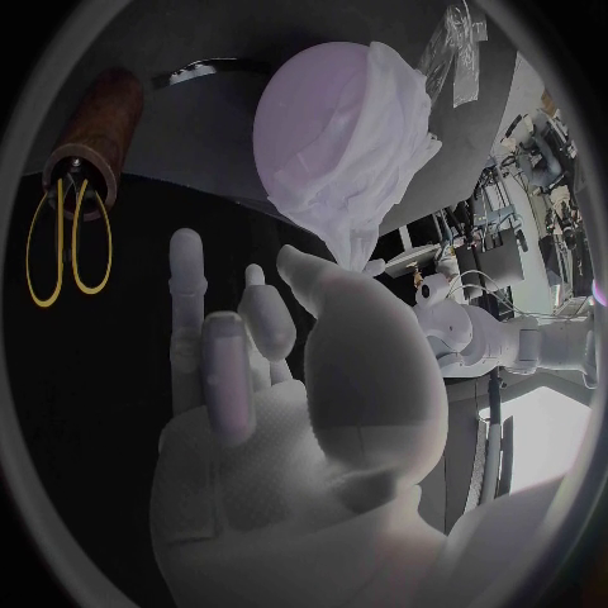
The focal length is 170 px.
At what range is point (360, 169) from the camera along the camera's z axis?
0.112 meters

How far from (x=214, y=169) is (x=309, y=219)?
0.197 metres

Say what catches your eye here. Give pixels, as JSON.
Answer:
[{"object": "brown holder", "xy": [100, 118]}]

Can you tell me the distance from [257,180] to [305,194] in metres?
0.201

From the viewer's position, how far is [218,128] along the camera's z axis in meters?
0.169

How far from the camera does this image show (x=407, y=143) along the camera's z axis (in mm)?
107

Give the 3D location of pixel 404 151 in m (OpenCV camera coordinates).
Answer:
(0.092, -0.106, 0.109)

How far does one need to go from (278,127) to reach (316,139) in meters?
0.039

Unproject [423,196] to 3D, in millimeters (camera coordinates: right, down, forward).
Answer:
(386, -265, 407)

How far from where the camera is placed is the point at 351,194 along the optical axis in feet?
0.437

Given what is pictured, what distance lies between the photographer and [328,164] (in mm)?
106

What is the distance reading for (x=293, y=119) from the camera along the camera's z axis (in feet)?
0.324

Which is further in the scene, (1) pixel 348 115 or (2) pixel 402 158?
(2) pixel 402 158

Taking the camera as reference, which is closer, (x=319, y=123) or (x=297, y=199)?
(x=319, y=123)

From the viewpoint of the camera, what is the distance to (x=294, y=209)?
144 mm

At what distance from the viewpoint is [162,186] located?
0.207 metres
